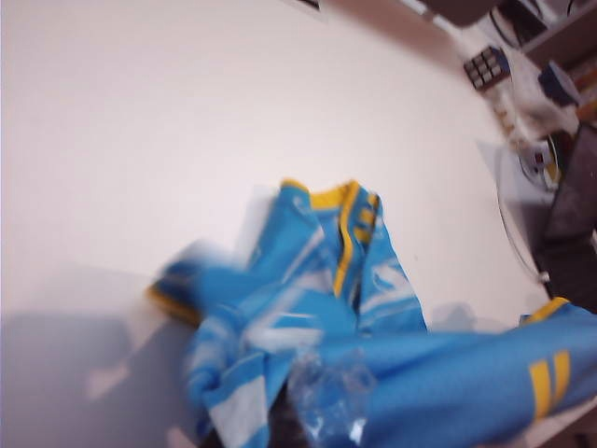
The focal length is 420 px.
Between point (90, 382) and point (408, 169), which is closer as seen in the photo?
point (90, 382)

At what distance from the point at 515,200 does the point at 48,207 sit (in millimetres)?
739

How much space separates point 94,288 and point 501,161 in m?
0.749

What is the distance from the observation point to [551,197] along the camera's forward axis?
0.895 meters

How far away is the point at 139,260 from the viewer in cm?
28.6

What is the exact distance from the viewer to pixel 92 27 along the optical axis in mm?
330

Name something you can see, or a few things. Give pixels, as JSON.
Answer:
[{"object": "streaked cloth", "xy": [308, 280]}]

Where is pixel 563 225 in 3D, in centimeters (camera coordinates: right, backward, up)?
(43.6, -72.2, 0.0)

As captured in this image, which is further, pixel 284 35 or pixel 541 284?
pixel 541 284

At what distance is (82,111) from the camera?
0.299 meters

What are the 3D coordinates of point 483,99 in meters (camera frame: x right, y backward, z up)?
(0.357, -0.858, 0.254)

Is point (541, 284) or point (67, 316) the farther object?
point (541, 284)

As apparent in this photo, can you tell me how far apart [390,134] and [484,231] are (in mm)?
218

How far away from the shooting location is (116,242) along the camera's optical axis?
0.921ft

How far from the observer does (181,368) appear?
278mm

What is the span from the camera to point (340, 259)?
1.272 ft

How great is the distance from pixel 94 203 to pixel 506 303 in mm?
546

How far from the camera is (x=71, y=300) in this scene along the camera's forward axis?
0.251 m
